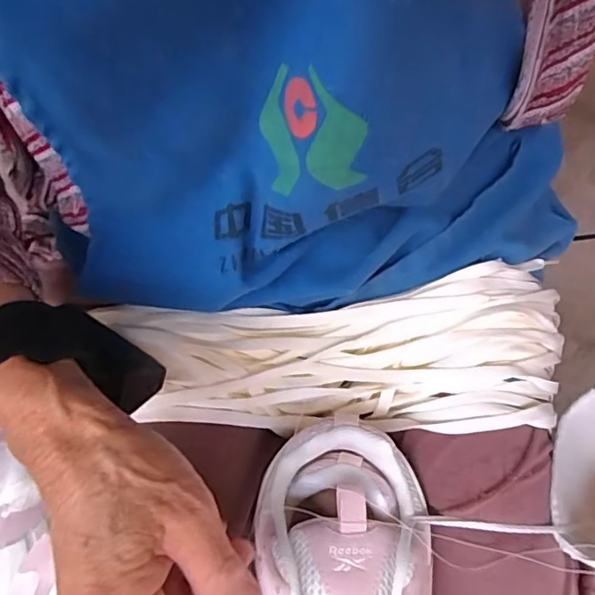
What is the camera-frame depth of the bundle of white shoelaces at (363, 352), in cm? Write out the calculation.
Opposite edges: (89, 314), (557, 296)
True span across the view ≈ 32.0 cm
Span in the image = √((557 - 89)² + (314 - 296)²) = 468 px
Focal length ≈ 530 px
Distance = focal length × true span / span in the image = 530 × 32.0 / 468 = 36.2 cm
